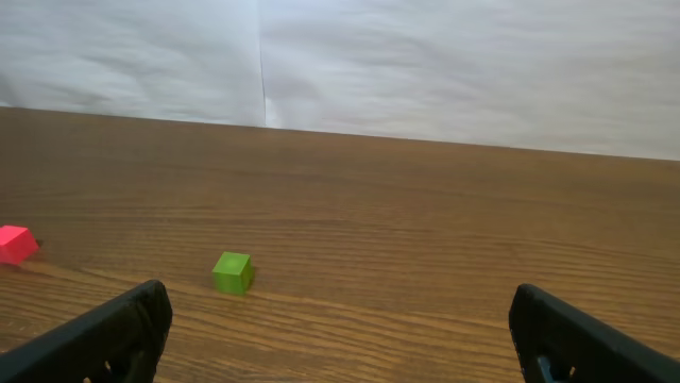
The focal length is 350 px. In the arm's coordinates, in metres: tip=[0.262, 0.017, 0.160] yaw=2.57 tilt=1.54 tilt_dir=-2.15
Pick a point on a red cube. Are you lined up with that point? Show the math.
Red cube: pixel (17, 240)
Going straight down, the gripper lands: below the image
Error right in the image ~ -0.319 m
Error up in the image ~ 0.199 m
Image right, in the arm's axes = (cos(yaw), sin(yaw)) = (cos(2.57), sin(2.57)) = (-0.841, 0.541)
Image up, in the arm's axes = (-sin(yaw), cos(yaw)) = (-0.541, -0.841)
Move = error right * image right + error up * image up = -0.319 * (-0.841, 0.541) + 0.199 * (-0.541, -0.841) = (0.161, -0.340) m
Goal = tip + move = (0.262, 0.017) + (0.161, -0.340) = (0.423, -0.323) m
Distance to move = sqrt(0.161**2 + (-0.340)**2) = 0.376 m
Lined up (within 0.02 m)? 0.376 >= 0.02, so no
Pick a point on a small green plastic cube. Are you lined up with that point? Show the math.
Small green plastic cube: pixel (232, 271)
Going straight down, the gripper lands: below the image
Error right in the image ~ -0.093 m
Error up in the image ~ 0.157 m
Image right, in the arm's axes = (cos(yaw), sin(yaw)) = (cos(2.57), sin(2.57)) = (-0.841, 0.541)
Image up, in the arm's axes = (-sin(yaw), cos(yaw)) = (-0.541, -0.841)
Move = error right * image right + error up * image up = -0.093 * (-0.841, 0.541) + 0.157 * (-0.541, -0.841) = (-0.007, -0.182) m
Goal = tip + move = (0.262, 0.017) + (-0.007, -0.182) = (0.255, -0.165) m
Distance to move = sqrt((-0.007)**2 + (-0.182)**2) = 0.182 m
Lined up (within 0.02 m)? 0.182 >= 0.02, so no
